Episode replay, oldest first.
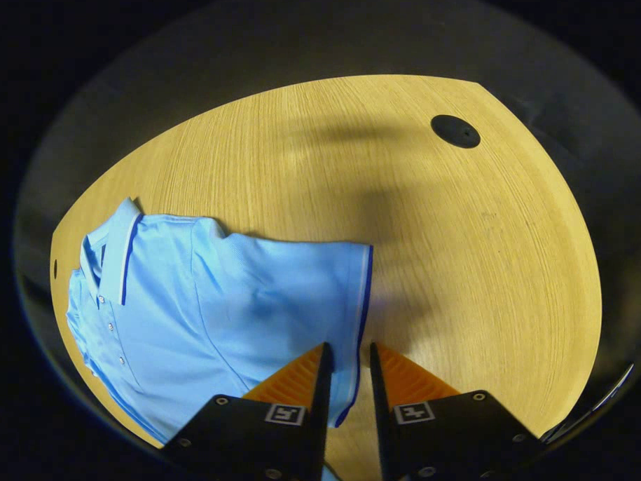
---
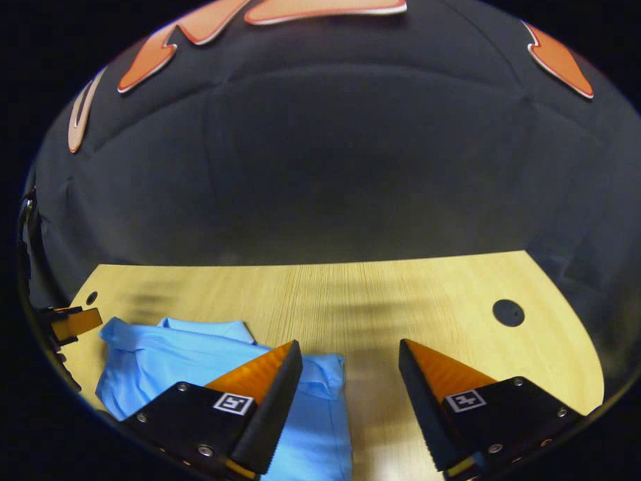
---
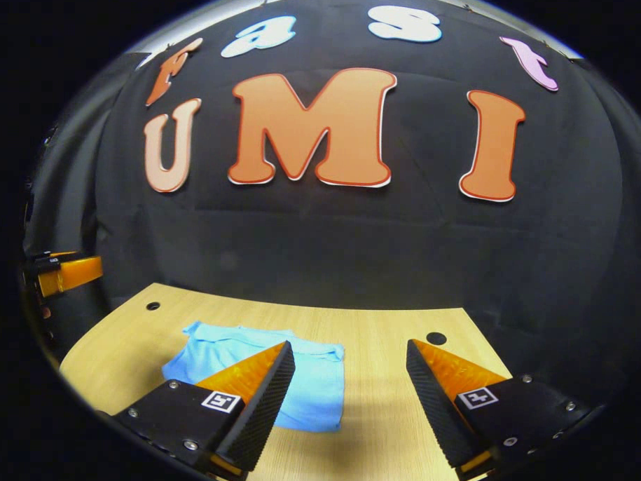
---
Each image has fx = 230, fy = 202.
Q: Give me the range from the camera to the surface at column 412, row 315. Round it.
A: 0.53 m
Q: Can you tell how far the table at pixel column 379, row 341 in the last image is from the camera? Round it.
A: 0.44 m
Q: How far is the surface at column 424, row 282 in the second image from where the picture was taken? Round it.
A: 0.27 m
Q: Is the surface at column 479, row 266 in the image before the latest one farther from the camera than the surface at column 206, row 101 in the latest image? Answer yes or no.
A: no
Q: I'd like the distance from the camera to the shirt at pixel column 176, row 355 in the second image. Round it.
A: 0.19 m
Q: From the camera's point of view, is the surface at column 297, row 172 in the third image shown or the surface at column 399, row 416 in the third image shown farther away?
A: the surface at column 297, row 172 in the third image shown
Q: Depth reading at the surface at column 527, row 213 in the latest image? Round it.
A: 0.36 m
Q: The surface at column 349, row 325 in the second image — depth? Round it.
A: 0.23 m
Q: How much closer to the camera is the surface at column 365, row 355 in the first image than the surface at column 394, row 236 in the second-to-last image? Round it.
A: 0.16 m
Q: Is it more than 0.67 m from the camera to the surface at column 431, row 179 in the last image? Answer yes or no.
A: no
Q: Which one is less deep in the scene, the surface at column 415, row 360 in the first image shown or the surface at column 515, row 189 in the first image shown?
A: the surface at column 415, row 360 in the first image shown
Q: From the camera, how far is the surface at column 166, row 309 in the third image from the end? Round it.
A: 0.13 m
